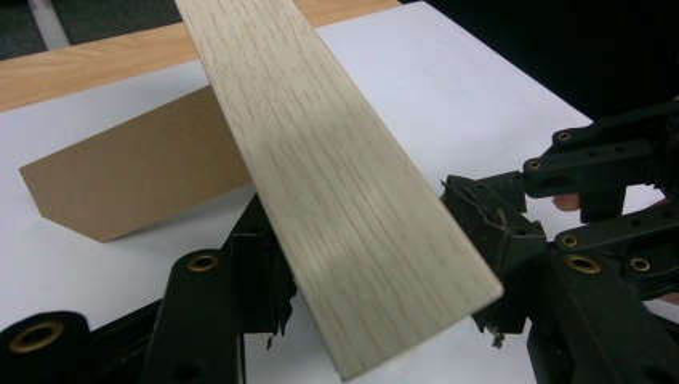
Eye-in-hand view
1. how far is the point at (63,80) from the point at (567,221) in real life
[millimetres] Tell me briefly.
Estimated: 476 mm.
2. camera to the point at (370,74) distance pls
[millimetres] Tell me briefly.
Roughly 373 mm from the viewpoint.
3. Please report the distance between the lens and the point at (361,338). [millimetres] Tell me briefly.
About 70 mm from the camera.
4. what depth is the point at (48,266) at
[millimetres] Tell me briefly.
Depth: 213 mm.
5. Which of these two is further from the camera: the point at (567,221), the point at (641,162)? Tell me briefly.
The point at (567,221) is farther.
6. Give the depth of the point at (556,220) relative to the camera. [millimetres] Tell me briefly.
Estimated at 295 mm.
